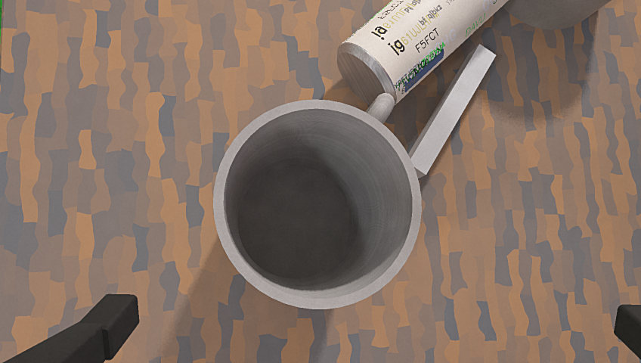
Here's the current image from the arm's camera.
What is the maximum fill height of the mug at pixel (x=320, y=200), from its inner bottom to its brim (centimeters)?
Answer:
10.8
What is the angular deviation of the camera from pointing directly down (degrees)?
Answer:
13
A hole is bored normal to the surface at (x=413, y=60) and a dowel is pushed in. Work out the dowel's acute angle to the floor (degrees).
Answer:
56
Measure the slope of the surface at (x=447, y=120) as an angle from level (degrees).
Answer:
0
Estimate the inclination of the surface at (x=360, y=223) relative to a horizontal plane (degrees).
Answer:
86
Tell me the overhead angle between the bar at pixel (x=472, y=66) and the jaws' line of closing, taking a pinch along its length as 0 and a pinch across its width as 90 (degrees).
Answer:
59
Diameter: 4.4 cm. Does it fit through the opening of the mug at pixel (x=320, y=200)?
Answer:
Yes.
